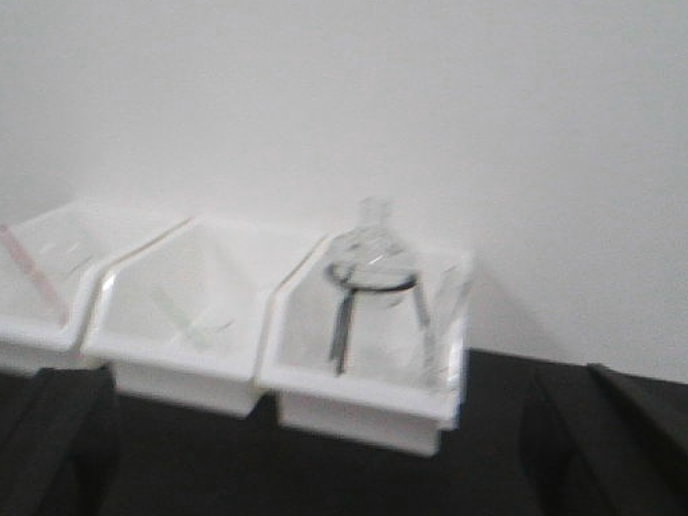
true distance pixel 104,478 to pixel 576,263: 0.640 m
distance from camera to pixel 576,263: 0.680 m
farther target (pixel 104,478, pixel 679,210): Pixel 679,210
pixel 67,239 depth (from camera): 0.750 m
more remote of pixel 304,38 and pixel 102,459: Pixel 304,38
pixel 630,170 z-depth: 0.641 m
